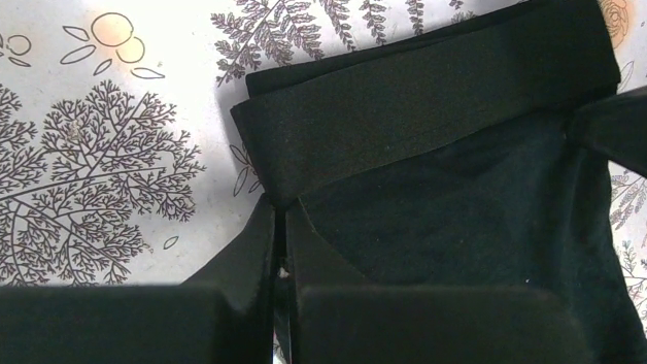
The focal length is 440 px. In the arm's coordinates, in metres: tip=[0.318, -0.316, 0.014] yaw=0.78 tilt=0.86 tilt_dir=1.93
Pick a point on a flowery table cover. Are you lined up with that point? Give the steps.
Flowery table cover: pixel (67, 18)
Going straight down, the gripper lands at: (275, 198)
Offset right in the image ≈ -0.063 m
Offset up in the image ≈ 0.058 m
Image right, in the arm's axes = (cos(yaw), sin(yaw)) = (cos(0.78), sin(0.78)) = (0.711, 0.703)
Image up, in the arm's axes = (-sin(yaw), cos(yaw)) = (-0.703, 0.711)
Move = offset right × image right + offset up × image up = -0.063 × (0.711, 0.703) + 0.058 × (-0.703, 0.711) = (-0.086, -0.003) m
New position = tip + move = (0.318, -0.316) + (-0.086, -0.003) = (0.232, -0.319) m
Distance to move = √((-0.086)² + (-0.003)²) = 0.086 m
Lined up (within 0.02 m)? 0.086 ≥ 0.02, so no
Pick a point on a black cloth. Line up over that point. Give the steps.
Black cloth: pixel (404, 134)
Going straight down, the gripper lands at: (275, 198)
Offset right in the image ≈ 0.044 m
Offset up in the image ≈ 0.022 m
Image right, in the arm's axes = (cos(yaw), sin(yaw)) = (cos(0.78), sin(0.78)) = (0.711, 0.703)
Image up, in the arm's axes = (-sin(yaw), cos(yaw)) = (-0.703, 0.711)
Move = offset right × image right + offset up × image up = 0.044 × (0.711, 0.703) + 0.022 × (-0.703, 0.711) = (0.016, 0.047) m
New position = tip + move = (0.318, -0.316) + (0.016, 0.047) = (0.334, -0.269) m
Distance to move = √(0.016² + 0.047²) = 0.050 m
Lined up already (within 0.02 m)? 0.050 ≥ 0.02, so no
